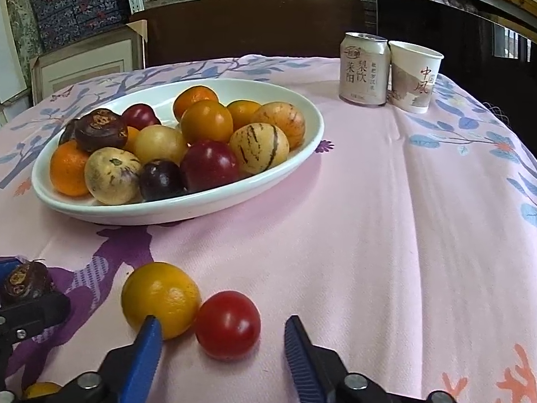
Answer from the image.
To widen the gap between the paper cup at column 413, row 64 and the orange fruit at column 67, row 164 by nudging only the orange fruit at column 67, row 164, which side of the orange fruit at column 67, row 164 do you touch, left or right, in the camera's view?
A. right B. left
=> A
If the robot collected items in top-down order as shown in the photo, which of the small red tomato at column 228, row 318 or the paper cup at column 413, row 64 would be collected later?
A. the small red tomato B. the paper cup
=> A
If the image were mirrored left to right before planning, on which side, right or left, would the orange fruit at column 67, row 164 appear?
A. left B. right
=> B
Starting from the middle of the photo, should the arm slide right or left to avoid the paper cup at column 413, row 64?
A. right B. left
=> B
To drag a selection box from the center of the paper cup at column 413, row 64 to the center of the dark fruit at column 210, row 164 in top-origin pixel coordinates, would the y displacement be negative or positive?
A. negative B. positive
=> B
